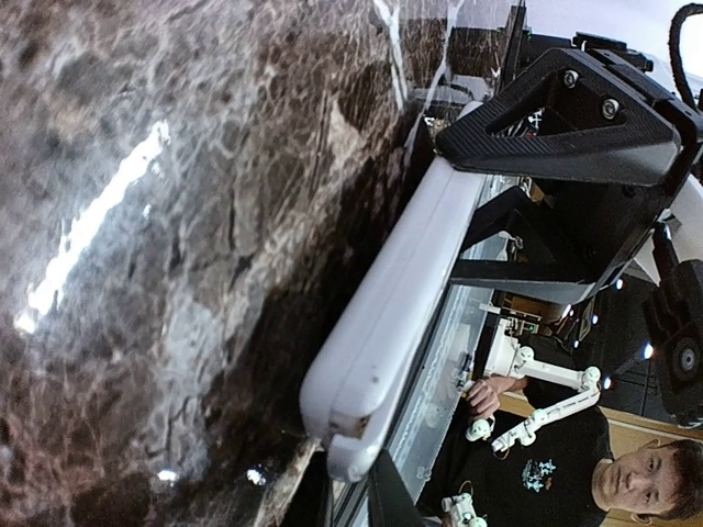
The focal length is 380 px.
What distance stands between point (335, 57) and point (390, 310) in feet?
0.175

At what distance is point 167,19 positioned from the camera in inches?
1.42

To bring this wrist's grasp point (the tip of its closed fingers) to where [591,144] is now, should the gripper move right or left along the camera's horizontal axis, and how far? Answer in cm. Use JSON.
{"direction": "right", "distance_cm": 7.2}

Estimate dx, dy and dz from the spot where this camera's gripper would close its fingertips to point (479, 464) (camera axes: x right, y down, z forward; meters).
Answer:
(0.345, 0.452, 0.729)

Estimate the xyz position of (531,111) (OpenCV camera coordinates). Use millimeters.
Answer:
(69, -57, 119)

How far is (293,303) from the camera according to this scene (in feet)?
0.259

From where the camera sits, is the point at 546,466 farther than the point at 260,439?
Yes

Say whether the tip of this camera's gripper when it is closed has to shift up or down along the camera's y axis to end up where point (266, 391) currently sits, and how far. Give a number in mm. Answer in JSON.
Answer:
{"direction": "up", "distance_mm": 27}

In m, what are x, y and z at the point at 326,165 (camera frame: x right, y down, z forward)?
(-0.003, -0.021, 0.078)

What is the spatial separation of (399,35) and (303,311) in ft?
0.262

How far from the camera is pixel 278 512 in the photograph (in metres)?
0.095

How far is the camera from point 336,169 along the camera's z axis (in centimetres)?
8.1

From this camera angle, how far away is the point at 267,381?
7.6 centimetres

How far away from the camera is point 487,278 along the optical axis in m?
0.147

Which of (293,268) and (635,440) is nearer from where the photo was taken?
(293,268)

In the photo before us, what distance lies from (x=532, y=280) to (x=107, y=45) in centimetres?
15.7

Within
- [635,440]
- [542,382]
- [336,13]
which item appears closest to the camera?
[336,13]

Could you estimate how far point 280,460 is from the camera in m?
0.090

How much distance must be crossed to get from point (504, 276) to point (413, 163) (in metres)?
0.061

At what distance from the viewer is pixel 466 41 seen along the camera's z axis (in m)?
0.160

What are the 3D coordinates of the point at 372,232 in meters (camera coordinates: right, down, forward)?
(0.009, -0.009, 0.108)

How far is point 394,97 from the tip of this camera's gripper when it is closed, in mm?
103

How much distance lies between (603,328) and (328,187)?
15.747 feet

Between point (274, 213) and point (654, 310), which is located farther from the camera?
point (654, 310)

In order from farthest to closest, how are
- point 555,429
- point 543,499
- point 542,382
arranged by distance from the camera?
1. point 542,382
2. point 555,429
3. point 543,499

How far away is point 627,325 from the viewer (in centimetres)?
353.7

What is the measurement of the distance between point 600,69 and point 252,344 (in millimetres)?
147
